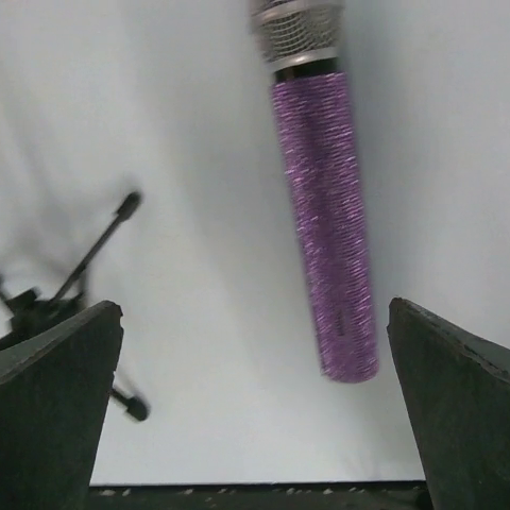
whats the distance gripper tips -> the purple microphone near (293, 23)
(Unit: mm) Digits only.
153
